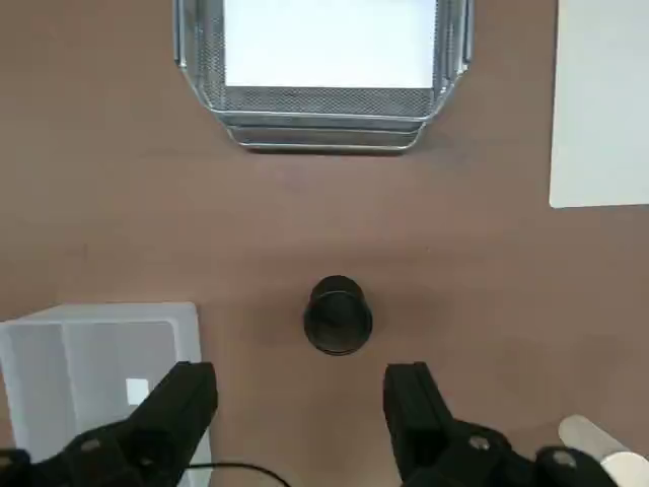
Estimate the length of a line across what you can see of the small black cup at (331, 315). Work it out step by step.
Real span ≈ 8.7 cm
Opposite edges: (303, 315), (371, 315)
Span in pixels = 371 - 303 = 68 px
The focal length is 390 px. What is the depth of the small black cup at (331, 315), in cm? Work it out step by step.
Distance from the camera = focal length * real span / span in pixels = 390 * 8.7 / 68 = 49.9 cm
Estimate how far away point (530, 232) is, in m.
0.578
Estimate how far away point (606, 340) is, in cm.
60.5
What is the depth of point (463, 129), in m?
0.556
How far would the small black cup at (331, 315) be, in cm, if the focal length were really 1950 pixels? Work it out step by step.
Distance from the camera = focal length * real span / span in pixels = 1950 * 8.7 / 68 = 249.5 cm
